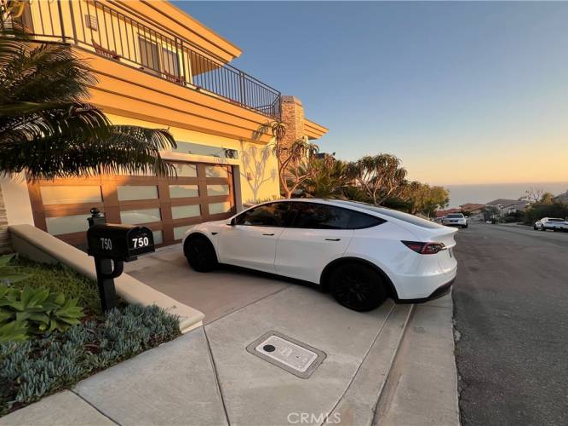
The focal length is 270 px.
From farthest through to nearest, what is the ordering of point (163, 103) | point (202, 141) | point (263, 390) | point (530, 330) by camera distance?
point (202, 141), point (163, 103), point (530, 330), point (263, 390)

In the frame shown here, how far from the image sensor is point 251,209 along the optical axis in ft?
15.6

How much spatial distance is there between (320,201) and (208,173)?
5.41 metres

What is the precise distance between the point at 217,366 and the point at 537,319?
4.13 meters

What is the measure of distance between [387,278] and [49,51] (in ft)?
16.3

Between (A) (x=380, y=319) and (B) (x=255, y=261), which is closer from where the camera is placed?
(A) (x=380, y=319)

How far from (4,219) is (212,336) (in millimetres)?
4606

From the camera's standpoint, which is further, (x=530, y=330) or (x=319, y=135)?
(x=319, y=135)

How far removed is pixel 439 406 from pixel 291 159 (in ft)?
32.0

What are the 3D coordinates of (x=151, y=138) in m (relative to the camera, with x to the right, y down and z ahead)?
(-1.89, -1.07, 4.04)

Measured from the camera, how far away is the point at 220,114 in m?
8.02

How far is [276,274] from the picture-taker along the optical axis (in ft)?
14.2

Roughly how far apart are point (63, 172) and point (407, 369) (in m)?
5.02

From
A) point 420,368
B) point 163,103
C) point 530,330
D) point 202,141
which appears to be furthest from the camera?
point 202,141

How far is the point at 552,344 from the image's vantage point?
9.39 feet

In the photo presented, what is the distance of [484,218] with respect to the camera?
6870cm

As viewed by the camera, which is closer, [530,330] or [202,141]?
[530,330]

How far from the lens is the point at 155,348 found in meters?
2.60

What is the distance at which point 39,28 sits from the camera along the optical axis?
6.65 m

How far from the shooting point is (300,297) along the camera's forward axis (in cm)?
392

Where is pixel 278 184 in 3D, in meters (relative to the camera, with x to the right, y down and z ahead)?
(-0.17, -1.21, 11.51)

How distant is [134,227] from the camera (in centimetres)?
271

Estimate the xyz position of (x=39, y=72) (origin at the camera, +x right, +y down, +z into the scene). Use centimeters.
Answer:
(-287, -166, 342)
